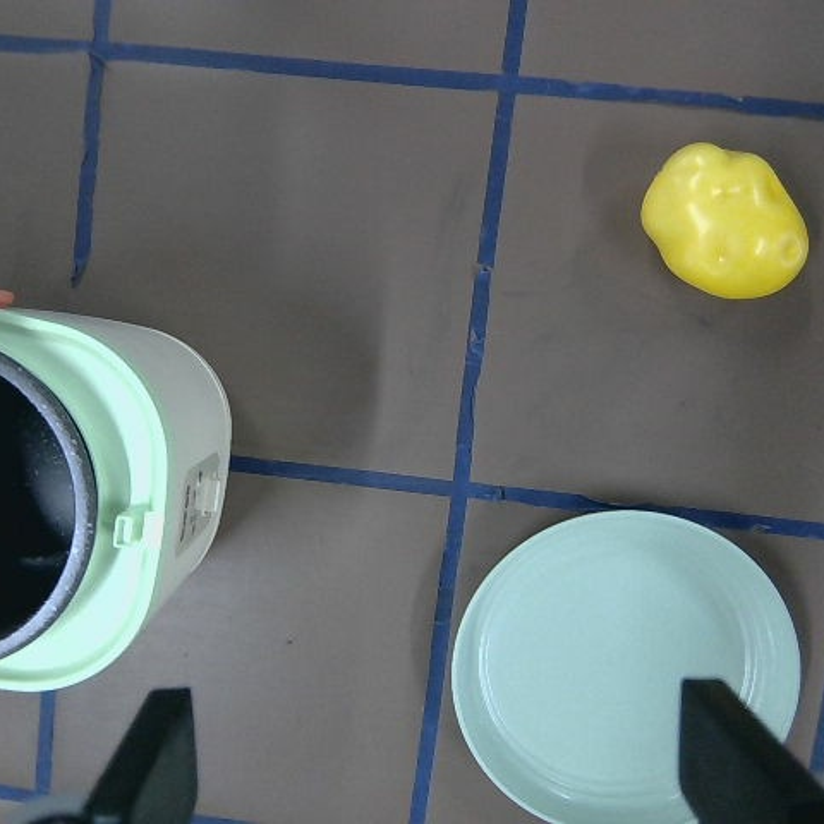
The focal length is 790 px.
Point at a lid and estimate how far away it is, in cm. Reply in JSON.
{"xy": [618, 605], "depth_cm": 48.2}
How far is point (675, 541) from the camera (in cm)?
46.8
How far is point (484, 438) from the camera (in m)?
0.483
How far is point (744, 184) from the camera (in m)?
0.414
